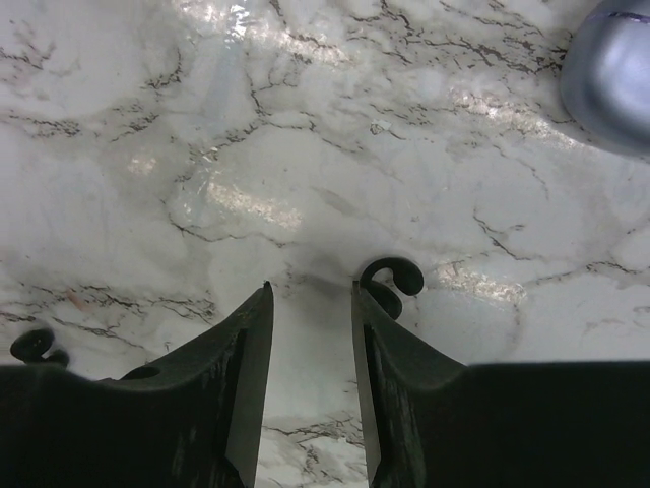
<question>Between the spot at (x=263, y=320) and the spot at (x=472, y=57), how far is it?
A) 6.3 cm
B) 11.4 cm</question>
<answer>B</answer>
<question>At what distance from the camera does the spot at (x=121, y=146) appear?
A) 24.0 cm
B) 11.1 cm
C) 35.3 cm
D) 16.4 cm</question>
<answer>D</answer>
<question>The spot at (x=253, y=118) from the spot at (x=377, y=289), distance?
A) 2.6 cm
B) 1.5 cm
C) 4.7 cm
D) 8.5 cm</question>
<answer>D</answer>
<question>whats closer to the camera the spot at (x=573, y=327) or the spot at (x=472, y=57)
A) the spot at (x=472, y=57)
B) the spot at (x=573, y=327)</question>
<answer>A</answer>
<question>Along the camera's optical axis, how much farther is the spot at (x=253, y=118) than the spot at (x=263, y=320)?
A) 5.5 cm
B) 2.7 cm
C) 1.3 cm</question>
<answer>B</answer>
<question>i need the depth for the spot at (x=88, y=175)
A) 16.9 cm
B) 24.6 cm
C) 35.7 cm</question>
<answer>A</answer>
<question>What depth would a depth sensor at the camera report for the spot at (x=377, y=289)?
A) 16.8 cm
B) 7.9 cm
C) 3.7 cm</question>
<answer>A</answer>
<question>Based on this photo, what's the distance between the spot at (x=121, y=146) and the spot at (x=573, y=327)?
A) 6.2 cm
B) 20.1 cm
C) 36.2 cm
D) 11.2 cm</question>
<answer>B</answer>
